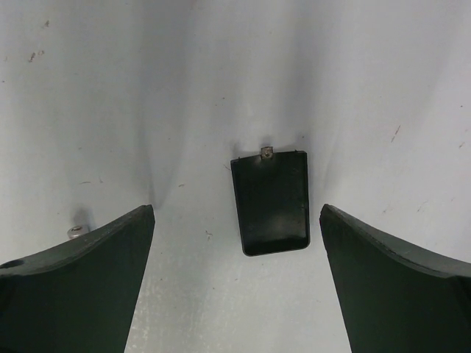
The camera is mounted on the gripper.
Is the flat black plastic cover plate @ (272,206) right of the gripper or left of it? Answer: right
